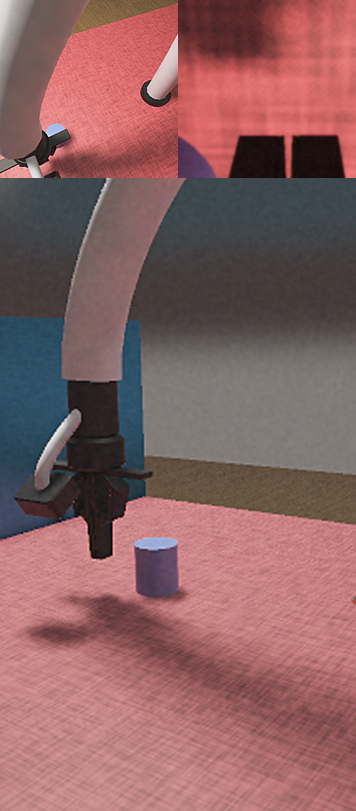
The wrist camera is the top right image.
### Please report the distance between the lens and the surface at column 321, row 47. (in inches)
Around 4.9 in.

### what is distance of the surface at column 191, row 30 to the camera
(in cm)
It's 12.4 cm away.

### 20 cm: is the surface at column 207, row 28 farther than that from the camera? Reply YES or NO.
NO

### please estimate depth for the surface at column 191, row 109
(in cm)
Depth: 13.5 cm.

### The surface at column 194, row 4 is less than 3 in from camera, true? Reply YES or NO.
NO

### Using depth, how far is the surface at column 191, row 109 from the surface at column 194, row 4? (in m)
roughly 0.027 m

